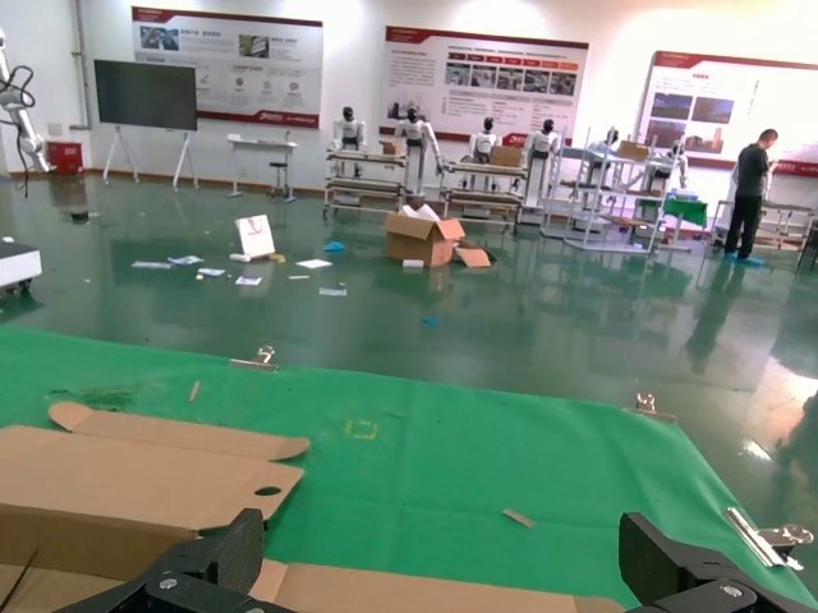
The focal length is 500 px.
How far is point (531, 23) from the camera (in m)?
5.372
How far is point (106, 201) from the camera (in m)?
5.412
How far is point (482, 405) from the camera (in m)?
0.711
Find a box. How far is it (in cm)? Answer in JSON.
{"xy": [413, 239], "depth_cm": 424.5}
